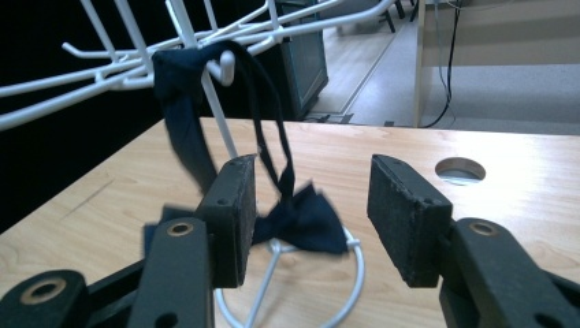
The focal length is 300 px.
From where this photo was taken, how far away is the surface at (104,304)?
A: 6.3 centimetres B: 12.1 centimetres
A
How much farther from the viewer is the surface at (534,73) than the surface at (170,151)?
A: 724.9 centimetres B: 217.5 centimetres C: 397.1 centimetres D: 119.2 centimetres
D
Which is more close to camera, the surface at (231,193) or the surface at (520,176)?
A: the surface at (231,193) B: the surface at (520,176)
A
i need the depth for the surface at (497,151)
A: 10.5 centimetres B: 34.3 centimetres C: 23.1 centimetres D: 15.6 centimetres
B
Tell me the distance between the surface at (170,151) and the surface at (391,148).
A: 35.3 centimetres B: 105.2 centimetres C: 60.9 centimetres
A
